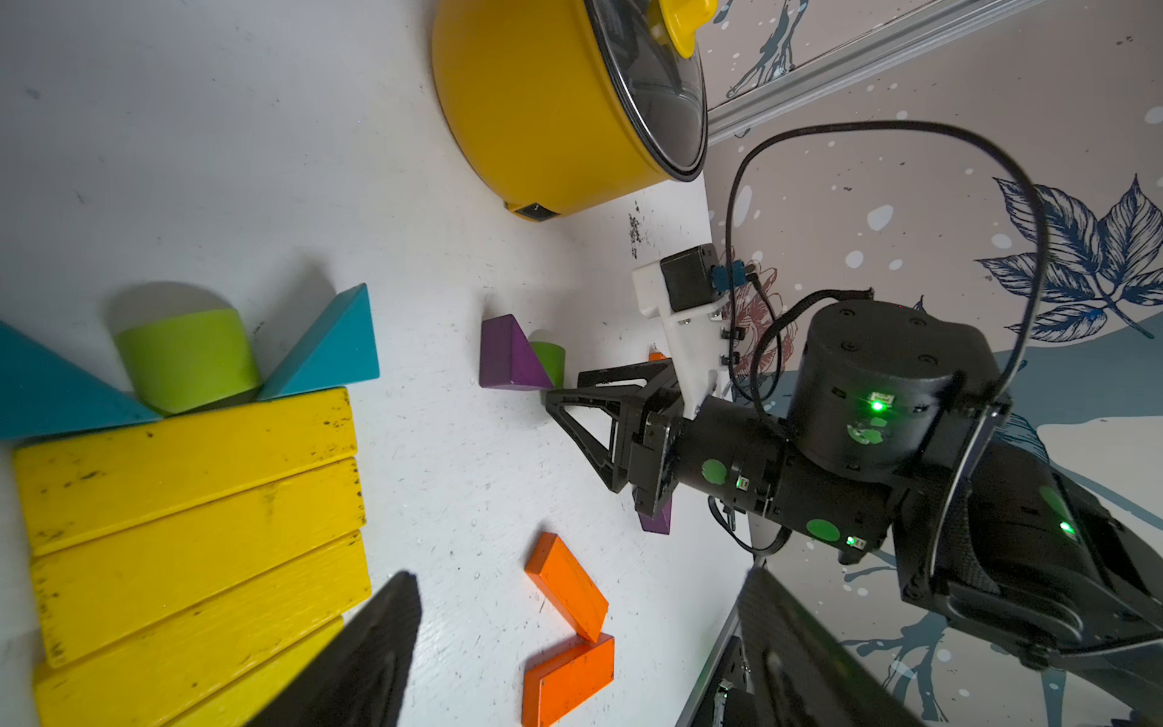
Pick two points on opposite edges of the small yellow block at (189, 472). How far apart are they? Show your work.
Physical size: about 2.9 cm
Edges: (178, 416), (196, 505)
Size in pixels = sqrt((196 - 178)^2 + (505 - 416)^2) = 91 px
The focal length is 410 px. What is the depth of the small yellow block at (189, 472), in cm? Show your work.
Distance = focal length * physical size / size in pixels = 410 * 2.9 / 91 = 13.1 cm
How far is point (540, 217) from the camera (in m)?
0.309
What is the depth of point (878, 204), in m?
0.604
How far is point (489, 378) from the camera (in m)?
0.258
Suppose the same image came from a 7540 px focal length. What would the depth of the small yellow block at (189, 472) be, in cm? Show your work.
Distance = focal length * physical size / size in pixels = 7540 * 2.9 / 91 = 240.3 cm
